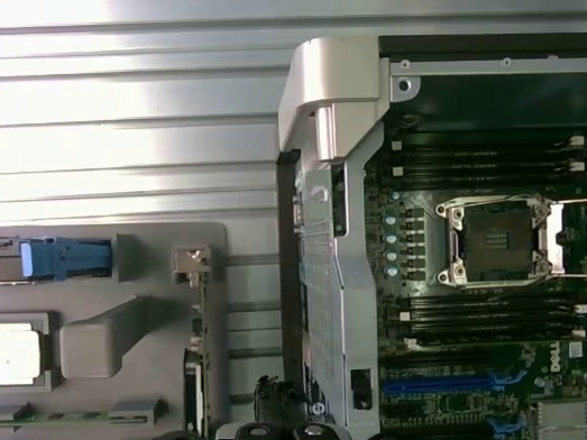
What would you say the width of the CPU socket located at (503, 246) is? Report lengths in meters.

0.087 m

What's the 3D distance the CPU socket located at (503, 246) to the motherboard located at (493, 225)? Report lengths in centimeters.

2.0 cm

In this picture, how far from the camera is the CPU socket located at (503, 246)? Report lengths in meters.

0.363 m

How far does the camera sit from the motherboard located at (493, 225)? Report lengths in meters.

0.362 m

